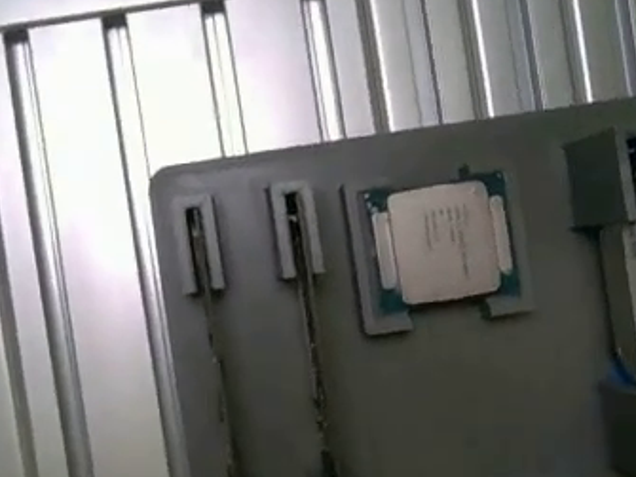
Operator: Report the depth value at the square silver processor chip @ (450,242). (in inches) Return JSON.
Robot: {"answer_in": 11}
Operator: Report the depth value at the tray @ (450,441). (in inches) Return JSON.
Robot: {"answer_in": 12}
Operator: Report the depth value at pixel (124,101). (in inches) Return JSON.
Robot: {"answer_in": 12}
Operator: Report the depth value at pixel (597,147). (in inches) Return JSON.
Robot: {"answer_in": 11}
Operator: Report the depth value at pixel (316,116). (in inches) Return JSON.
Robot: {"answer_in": 12}
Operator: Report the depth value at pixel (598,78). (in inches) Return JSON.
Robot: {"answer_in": 13}
